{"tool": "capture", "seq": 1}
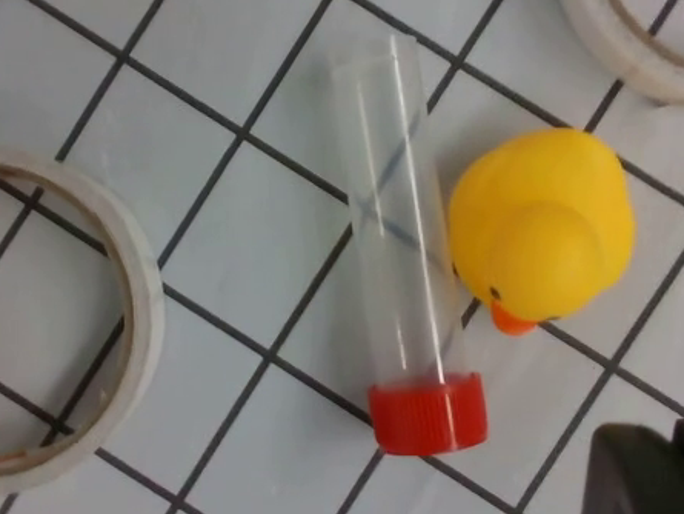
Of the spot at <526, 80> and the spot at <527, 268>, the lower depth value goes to the spot at <527, 268>.
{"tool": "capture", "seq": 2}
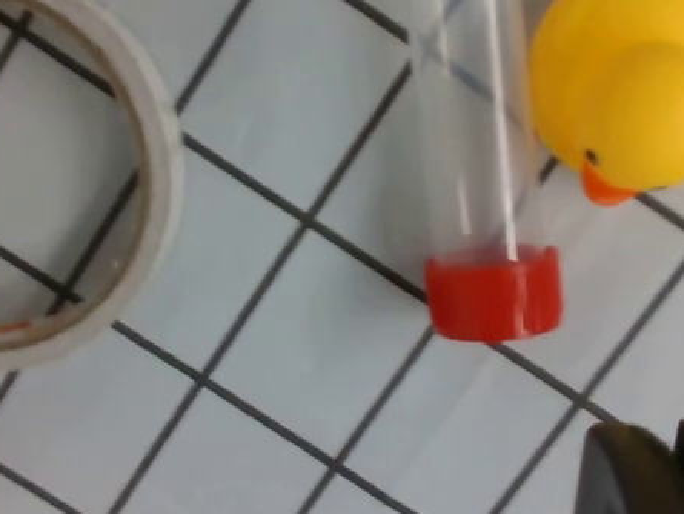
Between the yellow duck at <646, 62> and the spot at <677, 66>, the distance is 5 millimetres.
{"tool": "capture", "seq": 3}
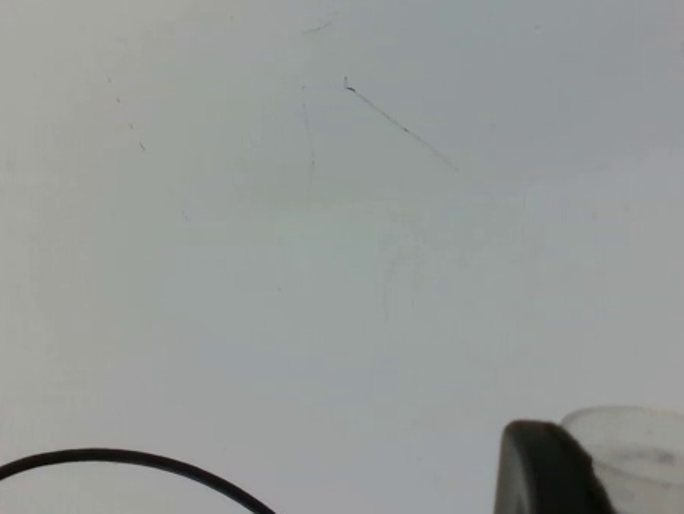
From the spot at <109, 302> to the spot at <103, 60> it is 207 millimetres.
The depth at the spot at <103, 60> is 771 millimetres.
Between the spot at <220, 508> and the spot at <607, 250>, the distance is 397 millimetres.
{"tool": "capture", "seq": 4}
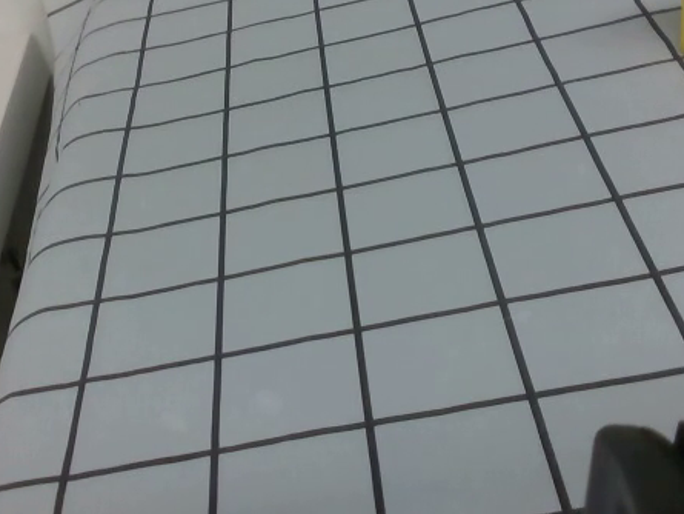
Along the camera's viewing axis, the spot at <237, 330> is 316 millimetres out.
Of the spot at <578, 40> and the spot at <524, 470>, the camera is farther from the spot at <578, 40>.
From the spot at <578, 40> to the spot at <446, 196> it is 114 millimetres.
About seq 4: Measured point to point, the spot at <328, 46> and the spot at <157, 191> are 121 millimetres apart.
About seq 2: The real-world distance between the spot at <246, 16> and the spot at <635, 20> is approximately 83 millimetres.
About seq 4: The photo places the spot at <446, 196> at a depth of 348 millimetres.
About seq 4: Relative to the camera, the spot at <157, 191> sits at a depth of 388 millimetres.
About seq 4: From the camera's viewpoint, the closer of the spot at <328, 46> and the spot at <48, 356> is the spot at <48, 356>.
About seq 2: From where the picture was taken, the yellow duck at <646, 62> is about 178 millimetres away.
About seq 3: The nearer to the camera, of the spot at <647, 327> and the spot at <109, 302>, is the spot at <647, 327>.
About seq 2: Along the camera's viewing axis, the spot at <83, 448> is 228 millimetres out.
